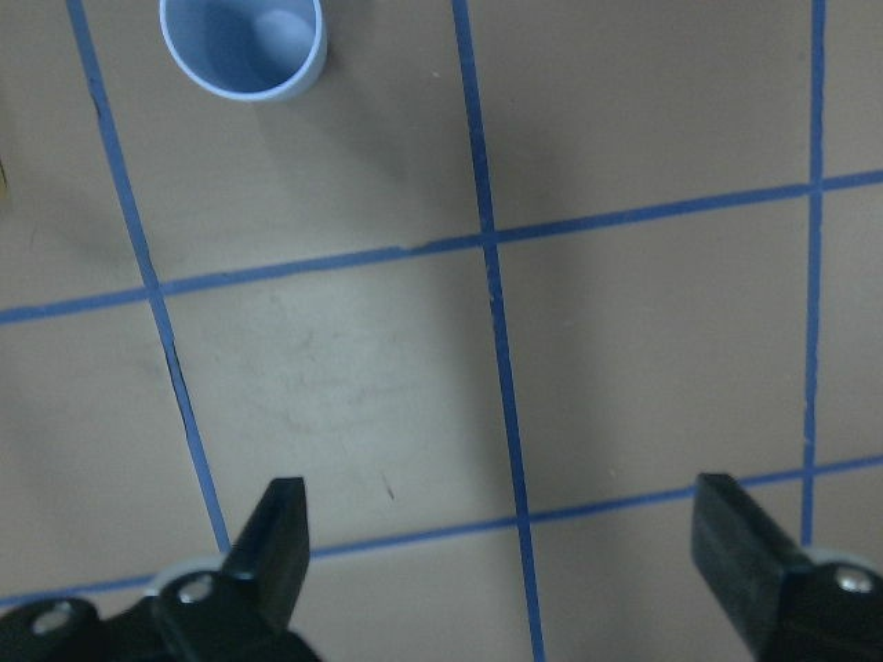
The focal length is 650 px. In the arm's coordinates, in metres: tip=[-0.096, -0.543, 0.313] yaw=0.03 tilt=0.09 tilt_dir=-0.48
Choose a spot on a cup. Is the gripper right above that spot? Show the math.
Cup: pixel (243, 48)
Spot straight below the gripper: (442, 274)
Gap right in the picture ≈ -0.123 m
Gap up in the picture ≈ 0.150 m
Picture right, in the arm's axes = (cos(yaw), sin(yaw)) = (cos(0.03), sin(0.03)) = (1.000, 0.030)
Picture up, in the arm's axes = (-sin(yaw), cos(yaw)) = (-0.030, 1.000)
Move = gap right * picture right + gap up * picture up = -0.123 * (1.000, 0.030) + 0.150 * (-0.030, 1.000) = (-0.128, 0.146) m
Target = tip + move = (-0.096, -0.543) + (-0.128, 0.146) = (-0.224, -0.397) m
Length of the move = sqrt((-0.128)^2 + 0.146^2) = 0.194 m
Lined up (within 0.02 m)? 0.194 >= 0.02, so no
